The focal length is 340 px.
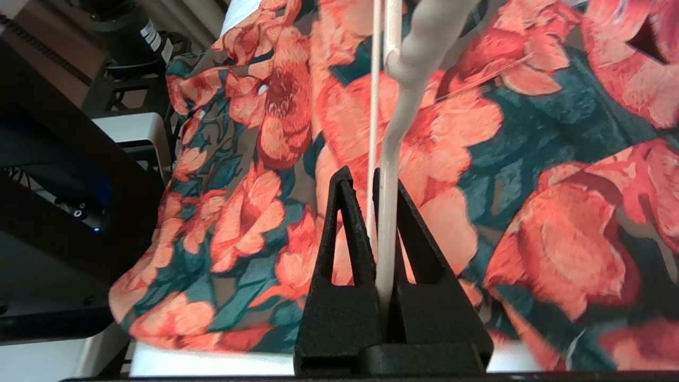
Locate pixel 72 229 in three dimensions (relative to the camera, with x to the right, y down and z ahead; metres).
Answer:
(-0.254, 0.035, 0.320)

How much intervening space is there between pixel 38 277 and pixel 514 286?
1.344ft

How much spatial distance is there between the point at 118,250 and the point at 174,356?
16.5 cm

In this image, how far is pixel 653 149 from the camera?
18.2 centimetres

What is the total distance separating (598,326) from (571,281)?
22 mm

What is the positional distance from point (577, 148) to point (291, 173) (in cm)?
20.5

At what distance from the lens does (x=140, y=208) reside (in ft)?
1.402

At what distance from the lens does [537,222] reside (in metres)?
0.188

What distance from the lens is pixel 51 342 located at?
0.339m

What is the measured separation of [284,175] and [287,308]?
0.113 metres

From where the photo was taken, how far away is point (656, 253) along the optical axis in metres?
0.158

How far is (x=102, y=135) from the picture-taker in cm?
37.8

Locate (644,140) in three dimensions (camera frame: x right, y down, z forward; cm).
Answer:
(16.7, -2.9, 18.6)

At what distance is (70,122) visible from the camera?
1.106ft

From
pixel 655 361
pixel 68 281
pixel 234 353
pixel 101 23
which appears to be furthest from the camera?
pixel 101 23

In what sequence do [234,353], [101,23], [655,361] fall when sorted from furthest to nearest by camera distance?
[101,23] → [234,353] → [655,361]

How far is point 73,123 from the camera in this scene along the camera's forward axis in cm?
34.1

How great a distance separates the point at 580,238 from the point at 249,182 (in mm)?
255

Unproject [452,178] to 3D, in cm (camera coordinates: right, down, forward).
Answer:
(7.4, -0.9, 22.8)

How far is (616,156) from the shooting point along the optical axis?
190 millimetres

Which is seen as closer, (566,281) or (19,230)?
(566,281)

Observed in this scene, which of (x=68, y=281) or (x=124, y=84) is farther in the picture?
(x=124, y=84)

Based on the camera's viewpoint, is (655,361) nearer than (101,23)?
Yes
